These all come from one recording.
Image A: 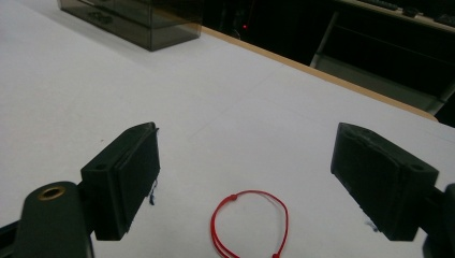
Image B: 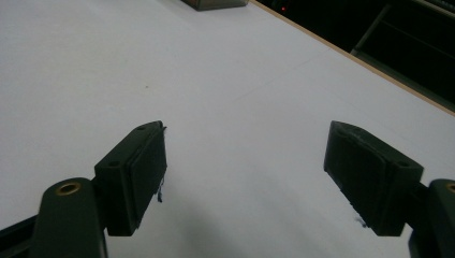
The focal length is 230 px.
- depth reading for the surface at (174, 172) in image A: 0.189 metres
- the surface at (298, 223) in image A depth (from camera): 0.174 metres
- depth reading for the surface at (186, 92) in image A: 0.289 metres
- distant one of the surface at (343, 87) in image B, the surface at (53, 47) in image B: the surface at (343, 87) in image B
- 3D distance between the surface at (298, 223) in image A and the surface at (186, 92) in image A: 0.194 metres
